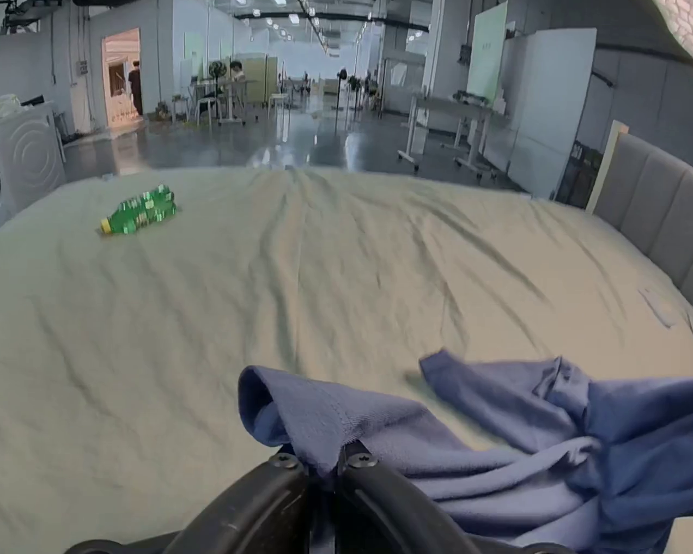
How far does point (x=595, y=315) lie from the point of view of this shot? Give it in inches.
Approximately 16.8 in
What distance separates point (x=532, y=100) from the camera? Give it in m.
Approximately 2.607 m
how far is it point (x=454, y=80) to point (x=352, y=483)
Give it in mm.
Approximately 6168 mm
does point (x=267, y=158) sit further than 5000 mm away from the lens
No
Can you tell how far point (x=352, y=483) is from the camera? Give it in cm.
Approximately 7.2 cm
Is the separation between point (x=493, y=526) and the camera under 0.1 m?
No
